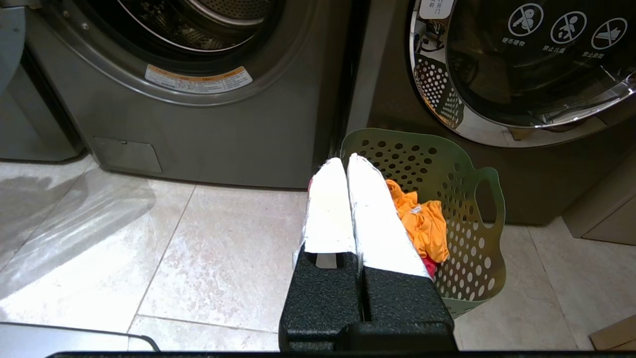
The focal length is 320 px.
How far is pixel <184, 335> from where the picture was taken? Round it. Approx. 68 centimeters
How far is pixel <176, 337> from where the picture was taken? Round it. Approx. 67 centimeters
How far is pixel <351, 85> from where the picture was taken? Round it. Approx. 72 centimeters
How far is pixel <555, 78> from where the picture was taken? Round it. Approx. 63 centimeters
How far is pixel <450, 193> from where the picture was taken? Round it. Approx. 73 centimeters
